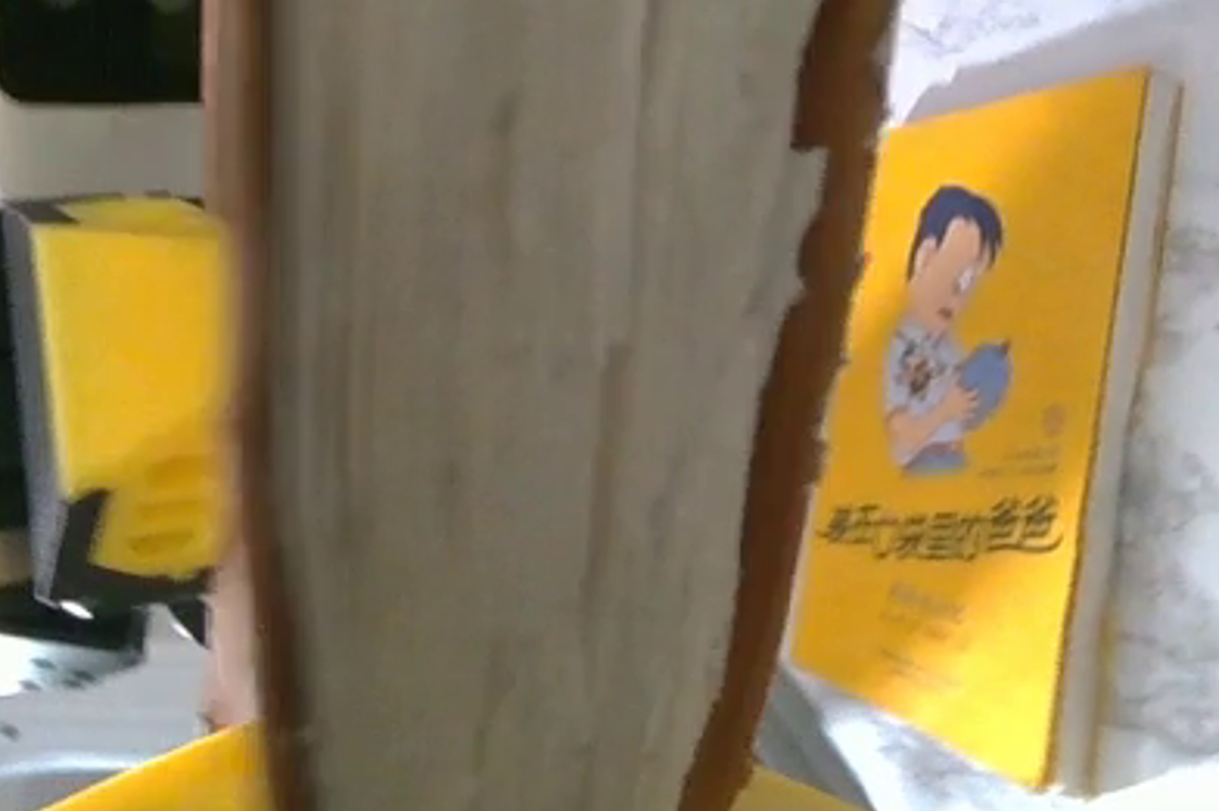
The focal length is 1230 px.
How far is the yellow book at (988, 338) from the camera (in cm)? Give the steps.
Real size ≈ 20.9 cm
Edge pixels: (938, 737), (1019, 96)
Apparent size = √((1019 − 938)² + (737 − 96)²) = 646 px
Distance from the camera = focal length × real size ÷ apparent size = 1230 × 20.9 ÷ 646 = 39.8 cm
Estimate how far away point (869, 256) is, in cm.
47.1
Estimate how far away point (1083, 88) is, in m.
0.37
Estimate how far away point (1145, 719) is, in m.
0.33
